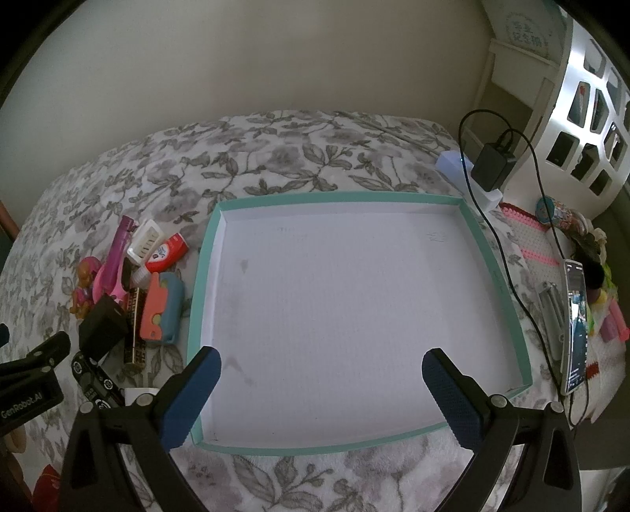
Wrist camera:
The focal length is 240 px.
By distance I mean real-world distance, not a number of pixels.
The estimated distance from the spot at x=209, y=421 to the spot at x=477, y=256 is 317 mm.
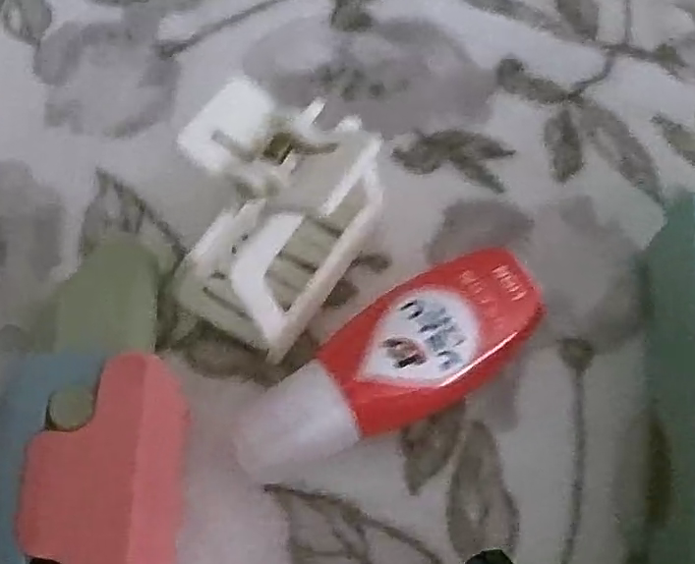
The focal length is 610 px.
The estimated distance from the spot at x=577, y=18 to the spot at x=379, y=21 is 81 mm.
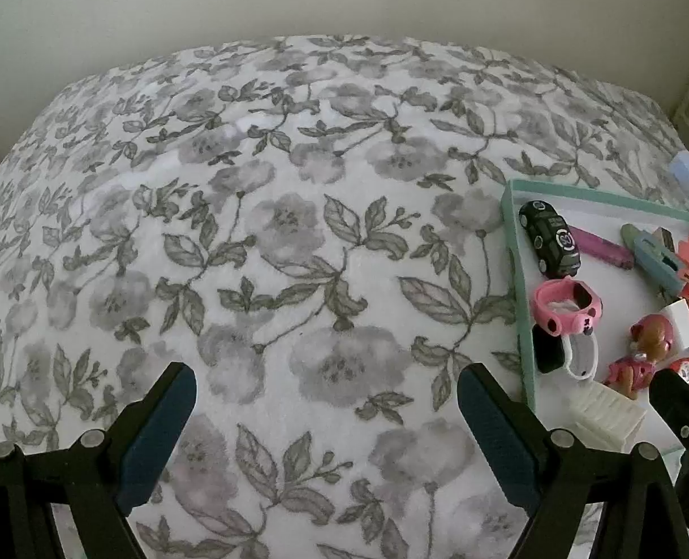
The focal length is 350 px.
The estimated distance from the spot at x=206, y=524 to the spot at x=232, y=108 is 427 mm.
